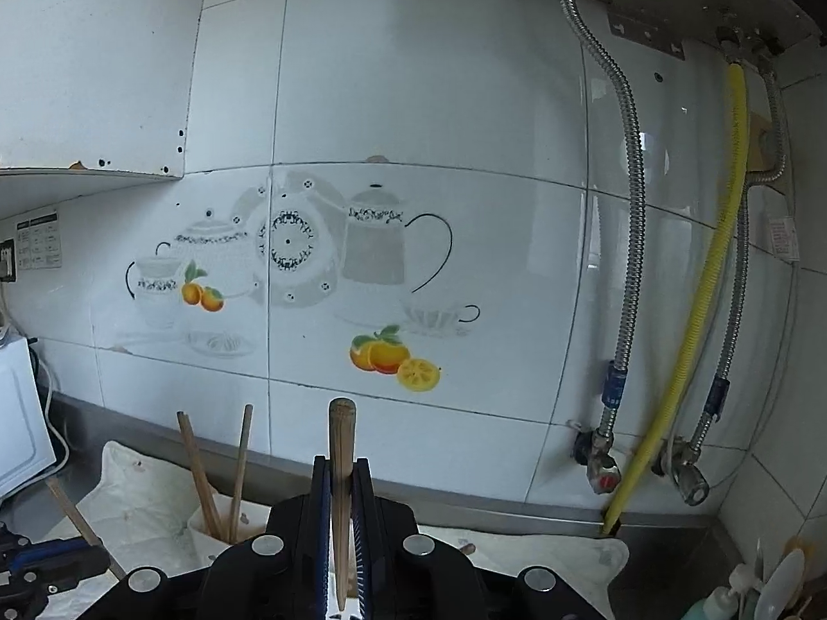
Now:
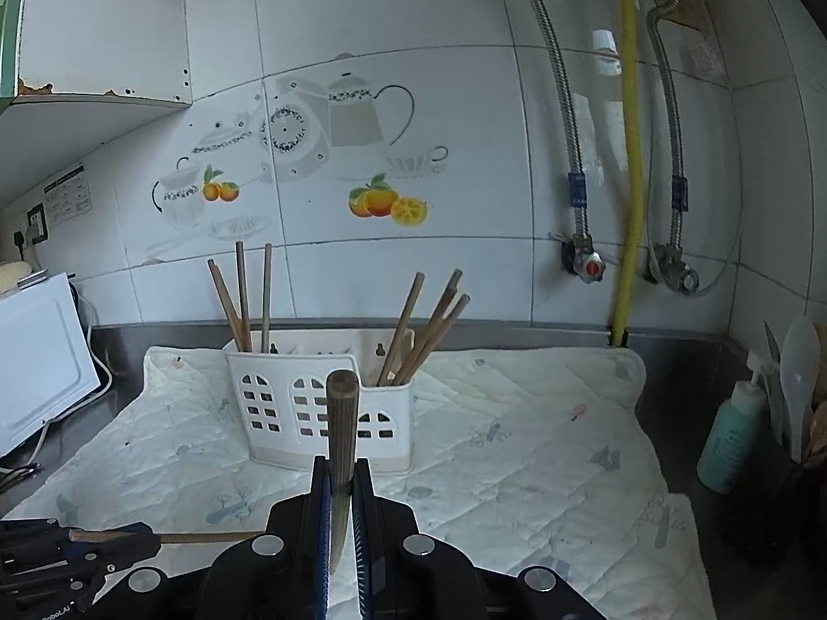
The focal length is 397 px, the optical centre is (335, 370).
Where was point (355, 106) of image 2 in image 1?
[379, 232]
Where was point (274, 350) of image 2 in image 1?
[244, 519]
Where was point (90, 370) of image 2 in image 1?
[46, 445]
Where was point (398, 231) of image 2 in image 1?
[402, 393]
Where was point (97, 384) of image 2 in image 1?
[53, 459]
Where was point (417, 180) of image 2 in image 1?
[435, 340]
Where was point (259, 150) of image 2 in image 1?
[253, 259]
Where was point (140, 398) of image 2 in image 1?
[96, 491]
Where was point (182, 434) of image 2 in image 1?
[138, 558]
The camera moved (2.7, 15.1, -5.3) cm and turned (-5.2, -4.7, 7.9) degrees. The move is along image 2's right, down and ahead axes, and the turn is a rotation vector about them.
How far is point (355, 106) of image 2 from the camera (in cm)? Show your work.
In image 1: (379, 232)
Lens distortion: too large to triangulate
Depth: about 41.5 cm
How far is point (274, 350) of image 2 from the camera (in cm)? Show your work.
In image 1: (244, 519)
Lens distortion: too large to triangulate
Depth: about 45.1 cm
